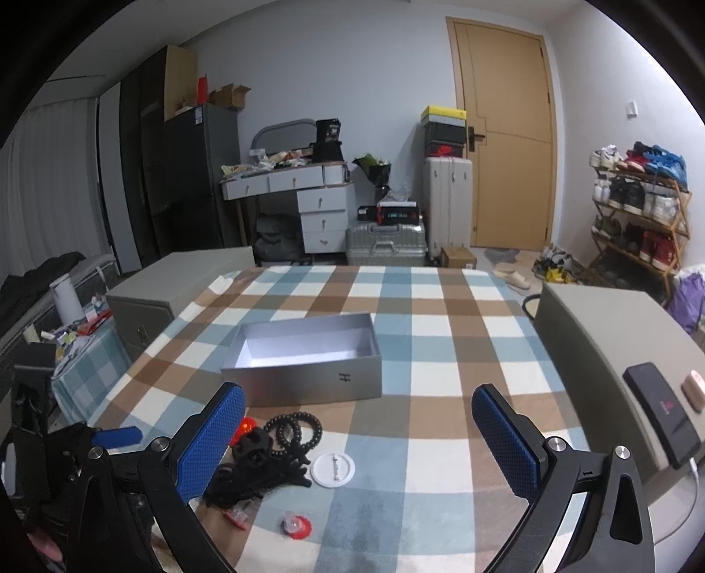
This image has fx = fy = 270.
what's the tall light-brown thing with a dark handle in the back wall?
It's a closed door.
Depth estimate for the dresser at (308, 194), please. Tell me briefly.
Around 1.70 meters.
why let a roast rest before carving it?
Resting lets the juices redistribute so the meat loses less of them when cut.
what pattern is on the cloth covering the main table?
brown, blue and white checks
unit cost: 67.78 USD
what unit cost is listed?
The listed unit cost is 67.78 USD.
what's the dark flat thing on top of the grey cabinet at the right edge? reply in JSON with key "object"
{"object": "phone"}
